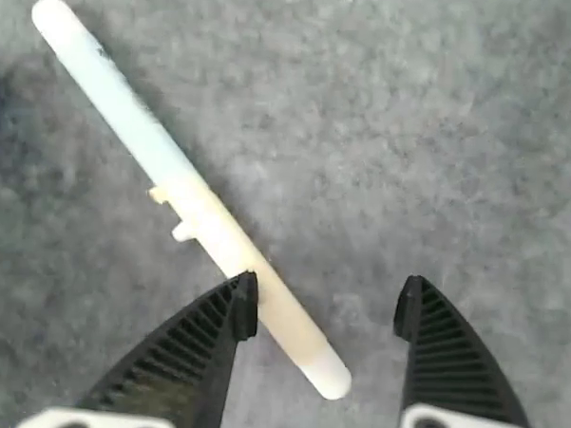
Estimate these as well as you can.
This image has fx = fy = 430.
In the real scene, the spot at column 442, row 45 and the pen at pixel column 194, row 201 are separated by 8.9 centimetres, point to point.
In the real scene, the spot at column 394, row 132 and the spot at column 503, row 215 are separated by 4.2 centimetres, point to point.
In the real scene, the spot at column 217, row 238 and the spot at column 275, row 229 are separated by 1.8 centimetres, point to point.
In the real scene, the spot at column 208, row 342 and the spot at column 280, row 381 are separated by 4.2 centimetres, point to point.
Along the camera's viewing axis, the spot at column 280, row 381 is 13.1 centimetres out.
The camera's distance to the pen at pixel column 194, row 201 comes out to 12.6 centimetres.
